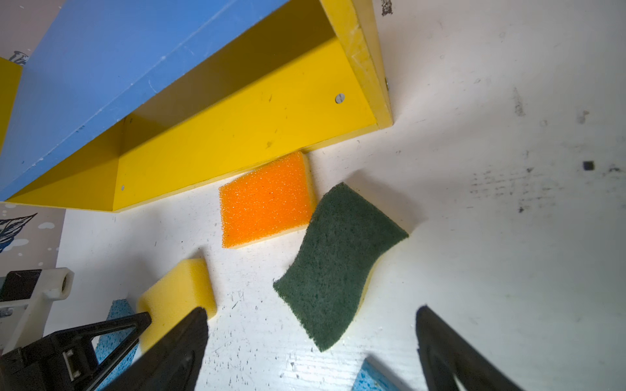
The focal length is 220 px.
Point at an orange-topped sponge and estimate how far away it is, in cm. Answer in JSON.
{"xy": [268, 200], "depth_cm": 22.6}
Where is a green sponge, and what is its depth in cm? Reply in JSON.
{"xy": [350, 231], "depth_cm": 17.5}
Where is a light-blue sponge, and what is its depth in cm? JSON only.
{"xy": [120, 310], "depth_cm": 33.4}
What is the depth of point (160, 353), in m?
0.069
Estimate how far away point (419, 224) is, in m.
0.174
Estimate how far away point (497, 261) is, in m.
0.148
